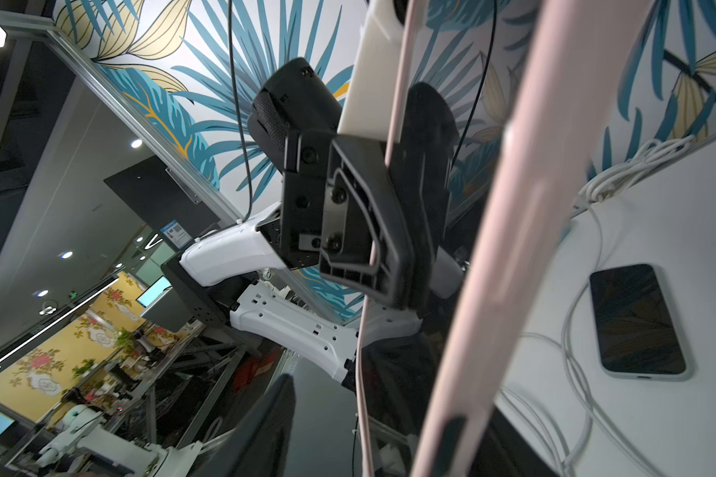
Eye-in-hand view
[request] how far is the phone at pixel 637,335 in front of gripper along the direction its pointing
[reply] about 17.5 centimeters
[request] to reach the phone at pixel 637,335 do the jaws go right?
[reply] yes
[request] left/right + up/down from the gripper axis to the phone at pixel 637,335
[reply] right by 31.3 centimeters / down by 15.4 centimeters
